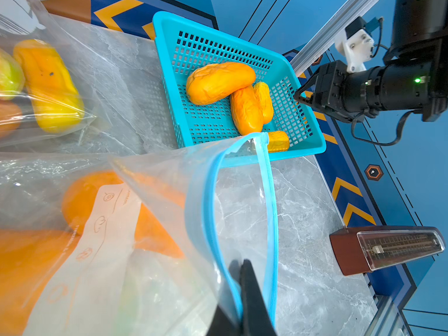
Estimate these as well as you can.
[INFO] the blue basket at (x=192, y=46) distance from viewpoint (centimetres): 38
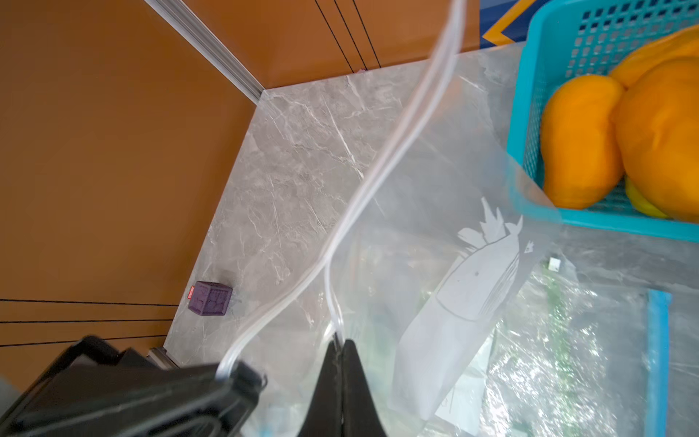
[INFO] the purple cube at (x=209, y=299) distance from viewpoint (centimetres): 50
